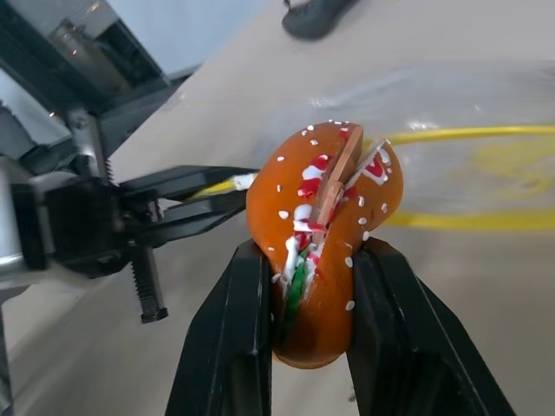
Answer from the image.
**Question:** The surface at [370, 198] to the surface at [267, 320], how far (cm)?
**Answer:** 3.8 cm.

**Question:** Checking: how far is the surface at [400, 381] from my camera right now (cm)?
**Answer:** 6.0 cm.

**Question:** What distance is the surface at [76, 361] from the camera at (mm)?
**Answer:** 281 mm.

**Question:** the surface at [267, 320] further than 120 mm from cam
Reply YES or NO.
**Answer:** NO.

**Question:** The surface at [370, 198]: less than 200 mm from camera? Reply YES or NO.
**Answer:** YES.

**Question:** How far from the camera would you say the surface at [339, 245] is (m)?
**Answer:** 0.072 m.

